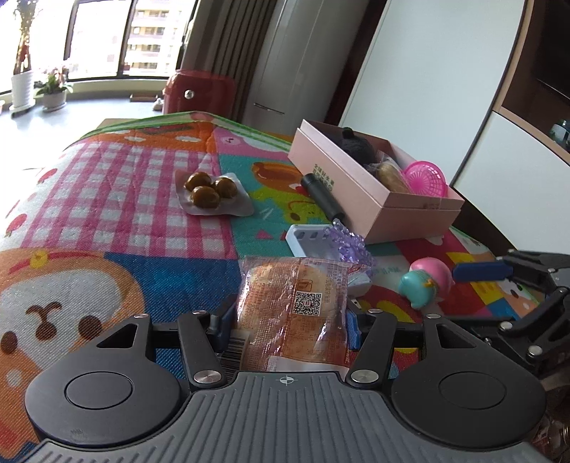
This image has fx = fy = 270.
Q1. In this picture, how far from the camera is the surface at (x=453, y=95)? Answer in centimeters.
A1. 45.2 centimeters

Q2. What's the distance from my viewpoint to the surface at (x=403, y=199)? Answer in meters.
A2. 0.264 meters

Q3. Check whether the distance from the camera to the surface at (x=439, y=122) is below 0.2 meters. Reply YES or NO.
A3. NO

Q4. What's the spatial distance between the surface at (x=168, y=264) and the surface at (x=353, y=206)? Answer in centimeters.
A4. 19.8 centimeters

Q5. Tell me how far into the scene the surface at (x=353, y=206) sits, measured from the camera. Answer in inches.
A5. 11.3 inches

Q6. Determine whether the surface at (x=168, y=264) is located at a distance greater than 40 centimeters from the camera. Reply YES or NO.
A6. NO

